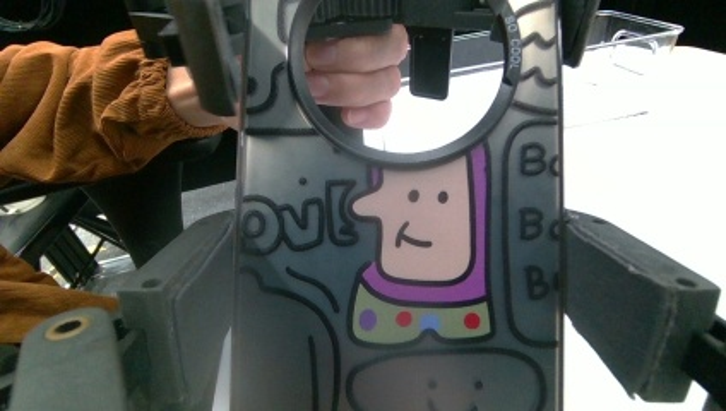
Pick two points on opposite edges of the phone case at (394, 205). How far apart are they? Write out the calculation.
True span ≈ 6.7 cm
Edges: (238, 205), (560, 205)
Apparent span = 560 − 238 = 322 px
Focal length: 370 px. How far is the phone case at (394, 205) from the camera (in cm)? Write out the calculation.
Distance = focal length × true span / apparent span = 370 × 6.7 / 322 = 7.7 cm
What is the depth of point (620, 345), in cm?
6.9
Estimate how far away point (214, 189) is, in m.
2.287
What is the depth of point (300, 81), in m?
0.077
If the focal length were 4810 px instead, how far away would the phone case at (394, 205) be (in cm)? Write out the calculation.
Distance = focal length × true span / apparent span = 4810 × 6.7 / 322 = 100.1 cm
